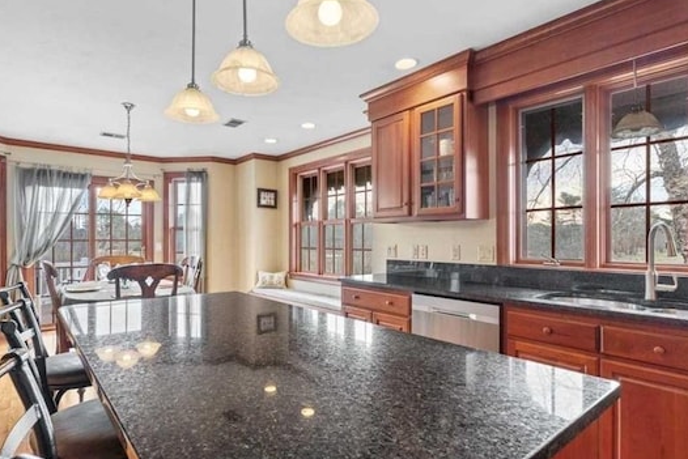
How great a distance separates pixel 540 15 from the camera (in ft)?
8.41

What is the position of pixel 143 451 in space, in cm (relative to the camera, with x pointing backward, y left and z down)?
(-67, 33, 36)

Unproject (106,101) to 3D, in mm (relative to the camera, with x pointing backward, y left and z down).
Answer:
(-3761, 2134, -1147)

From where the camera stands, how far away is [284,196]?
617 cm

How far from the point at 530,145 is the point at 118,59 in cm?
295

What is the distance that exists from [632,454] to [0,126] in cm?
604

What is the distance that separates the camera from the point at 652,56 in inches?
96.2

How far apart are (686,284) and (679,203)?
0.45m

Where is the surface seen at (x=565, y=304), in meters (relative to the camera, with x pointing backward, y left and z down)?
(-2.24, -1.13, 0.38)

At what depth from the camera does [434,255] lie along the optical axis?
365 cm

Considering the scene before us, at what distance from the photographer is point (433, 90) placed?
3.27 meters

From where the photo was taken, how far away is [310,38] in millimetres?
1442

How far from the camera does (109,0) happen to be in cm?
225

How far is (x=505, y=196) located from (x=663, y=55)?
1.15 meters

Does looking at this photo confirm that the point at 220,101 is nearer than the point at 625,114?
No

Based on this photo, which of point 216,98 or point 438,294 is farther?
point 216,98

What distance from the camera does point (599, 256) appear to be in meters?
2.69

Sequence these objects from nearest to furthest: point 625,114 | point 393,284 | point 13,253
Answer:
1. point 625,114
2. point 393,284
3. point 13,253

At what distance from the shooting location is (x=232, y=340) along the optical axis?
1387 millimetres

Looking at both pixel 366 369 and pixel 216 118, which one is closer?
pixel 366 369

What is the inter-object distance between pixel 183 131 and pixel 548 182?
3.82m

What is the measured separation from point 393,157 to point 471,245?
37.2 inches

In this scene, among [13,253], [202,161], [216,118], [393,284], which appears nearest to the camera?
[216,118]
